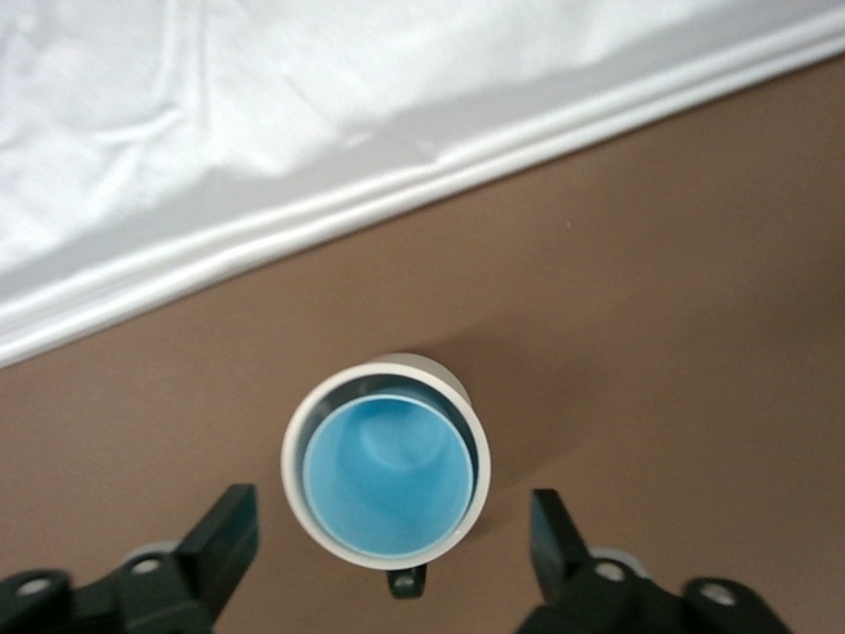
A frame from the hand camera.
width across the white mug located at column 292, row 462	9.3 cm
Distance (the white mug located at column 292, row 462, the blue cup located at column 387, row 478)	6.8 cm
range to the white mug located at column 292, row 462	22.9 cm
